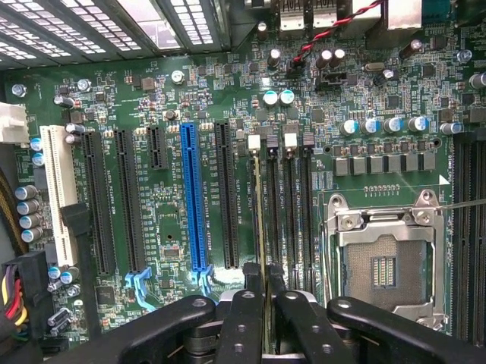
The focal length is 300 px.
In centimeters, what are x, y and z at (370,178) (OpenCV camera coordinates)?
(7.9, -0.4, 18.5)

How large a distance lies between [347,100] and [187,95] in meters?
0.10

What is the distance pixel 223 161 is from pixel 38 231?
12.9 cm

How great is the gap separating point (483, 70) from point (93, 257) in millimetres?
269

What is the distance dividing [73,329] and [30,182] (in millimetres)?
104

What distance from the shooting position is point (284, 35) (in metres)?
0.17

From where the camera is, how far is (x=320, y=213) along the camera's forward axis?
0.616ft

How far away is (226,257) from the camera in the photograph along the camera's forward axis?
0.619 feet

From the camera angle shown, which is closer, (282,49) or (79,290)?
(282,49)

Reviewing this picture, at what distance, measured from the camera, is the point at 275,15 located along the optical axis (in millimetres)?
169

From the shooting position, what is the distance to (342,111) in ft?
0.59

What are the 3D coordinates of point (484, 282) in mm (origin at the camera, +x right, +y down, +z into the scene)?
(154, 62, 188)

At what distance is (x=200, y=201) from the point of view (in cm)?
18.7

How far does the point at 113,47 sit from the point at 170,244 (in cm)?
12.1

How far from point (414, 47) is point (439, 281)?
144mm

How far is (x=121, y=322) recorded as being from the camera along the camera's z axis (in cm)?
20.1

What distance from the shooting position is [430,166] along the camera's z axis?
178 millimetres

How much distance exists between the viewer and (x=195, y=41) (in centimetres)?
16.3

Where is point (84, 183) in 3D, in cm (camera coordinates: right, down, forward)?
(-10.1, -0.1, 19.0)

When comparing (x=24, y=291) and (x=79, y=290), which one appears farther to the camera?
(x=79, y=290)
